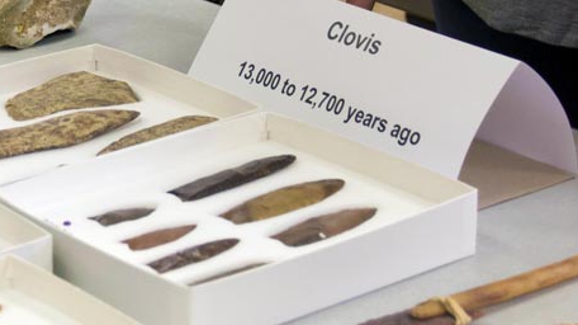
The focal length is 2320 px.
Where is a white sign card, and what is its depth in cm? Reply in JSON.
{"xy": [378, 79], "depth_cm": 124.4}
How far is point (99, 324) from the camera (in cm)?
105.6
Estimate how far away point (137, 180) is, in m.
1.226
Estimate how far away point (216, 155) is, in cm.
125.4
